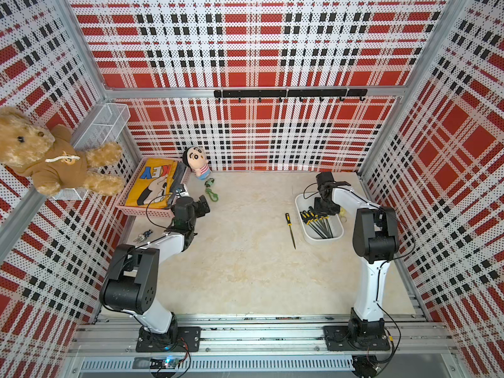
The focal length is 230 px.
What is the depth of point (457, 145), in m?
0.726
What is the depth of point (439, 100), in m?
0.794
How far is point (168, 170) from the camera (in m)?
1.121
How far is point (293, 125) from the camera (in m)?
1.073
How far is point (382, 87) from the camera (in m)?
0.911
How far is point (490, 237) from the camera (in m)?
0.630
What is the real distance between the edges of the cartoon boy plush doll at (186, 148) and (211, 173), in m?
0.174
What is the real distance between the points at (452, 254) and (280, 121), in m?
0.795
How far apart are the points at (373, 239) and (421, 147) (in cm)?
53.5
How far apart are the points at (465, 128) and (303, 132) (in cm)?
57.4
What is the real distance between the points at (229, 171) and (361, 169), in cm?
72.2
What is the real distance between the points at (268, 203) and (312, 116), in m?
0.444
